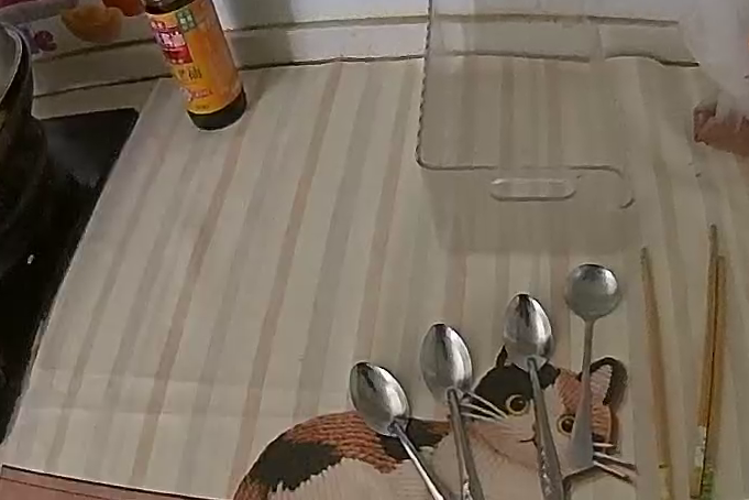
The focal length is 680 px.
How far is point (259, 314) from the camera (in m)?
0.510
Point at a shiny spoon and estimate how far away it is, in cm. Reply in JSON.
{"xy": [524, 322], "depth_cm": 47.0}
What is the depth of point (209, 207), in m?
0.573
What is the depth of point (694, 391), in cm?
44.7
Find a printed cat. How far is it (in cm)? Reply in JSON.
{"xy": [340, 491], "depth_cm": 43.0}
